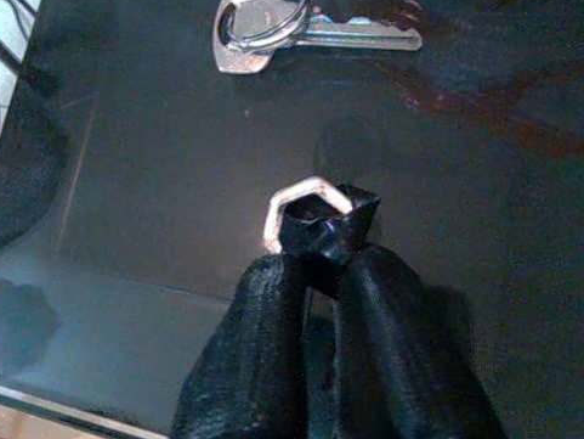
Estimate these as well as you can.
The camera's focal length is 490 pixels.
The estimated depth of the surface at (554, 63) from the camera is 11.9 cm.
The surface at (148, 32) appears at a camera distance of 14.9 cm.
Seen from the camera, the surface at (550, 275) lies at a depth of 10.8 cm.
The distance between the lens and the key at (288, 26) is 12.7 cm.
